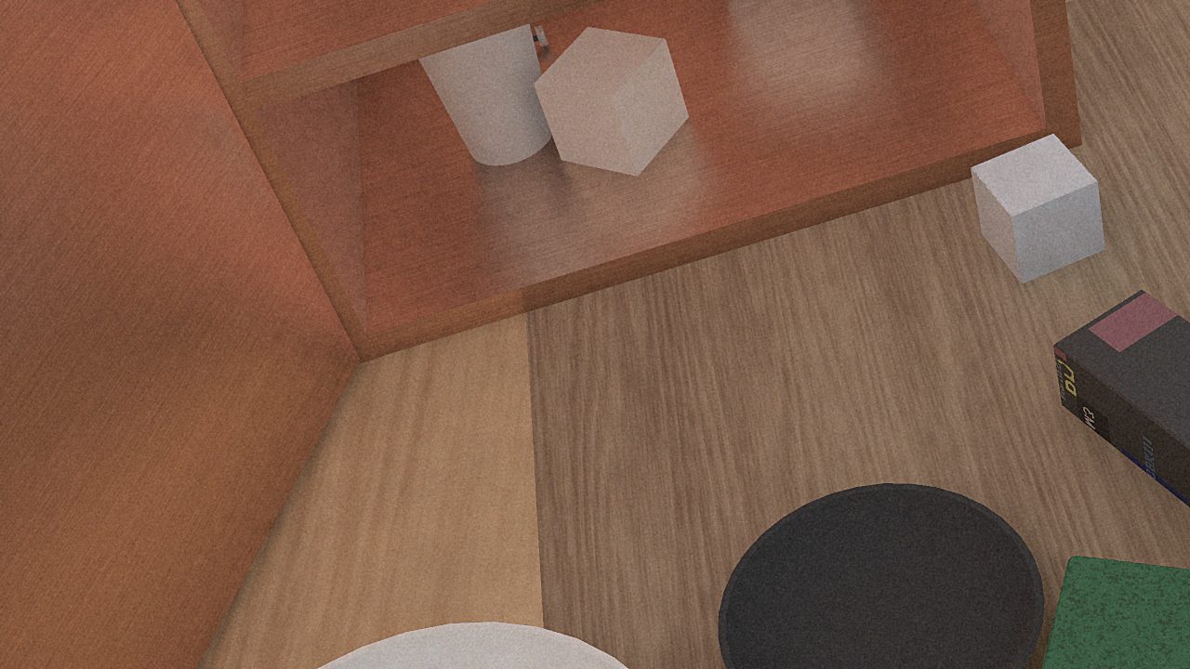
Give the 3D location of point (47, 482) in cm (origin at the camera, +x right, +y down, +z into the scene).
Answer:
(-20.6, 5.6, 65.8)

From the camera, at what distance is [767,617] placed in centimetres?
66.9

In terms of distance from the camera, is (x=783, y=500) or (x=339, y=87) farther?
(x=339, y=87)

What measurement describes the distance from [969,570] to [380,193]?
0.413m

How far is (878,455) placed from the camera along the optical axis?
2.390ft

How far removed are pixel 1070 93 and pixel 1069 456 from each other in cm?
20.0

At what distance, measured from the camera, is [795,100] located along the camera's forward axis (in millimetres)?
897

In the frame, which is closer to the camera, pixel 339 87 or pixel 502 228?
pixel 502 228

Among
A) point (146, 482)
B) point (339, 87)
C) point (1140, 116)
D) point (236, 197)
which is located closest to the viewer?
point (146, 482)

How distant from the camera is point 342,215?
88.2 centimetres

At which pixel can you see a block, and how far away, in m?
(1038, 208), 0.753 m

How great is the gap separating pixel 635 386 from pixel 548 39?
0.286 m

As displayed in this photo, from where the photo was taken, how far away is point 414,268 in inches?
34.80

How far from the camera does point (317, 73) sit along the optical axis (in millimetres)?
757

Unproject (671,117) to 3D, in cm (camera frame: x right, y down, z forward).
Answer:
(4.0, -11.2, 90.0)

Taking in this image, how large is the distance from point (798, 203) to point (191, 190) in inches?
11.26

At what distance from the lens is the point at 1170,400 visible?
65.9 centimetres

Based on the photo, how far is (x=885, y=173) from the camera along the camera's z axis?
83.5 centimetres
